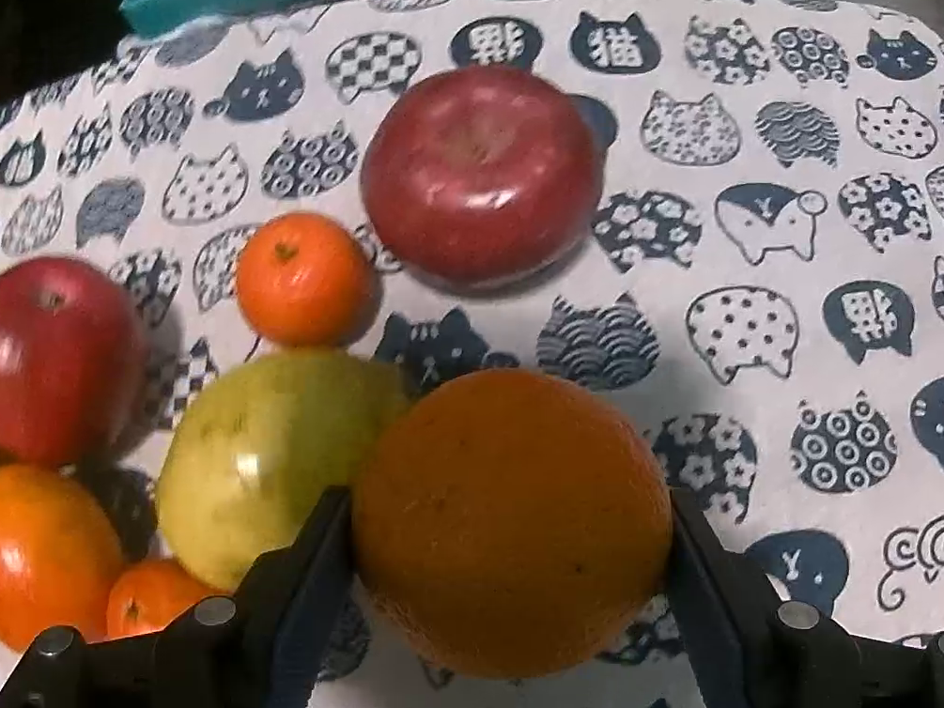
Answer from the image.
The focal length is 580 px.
Out of the orange @ (512, 508) and the red apple @ (481, 181), which one is the farther away? Answer in JSON.

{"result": "red apple"}

Is the red apple @ (481, 181) more than 9 centimeters in width? Answer in JSON.

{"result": false}

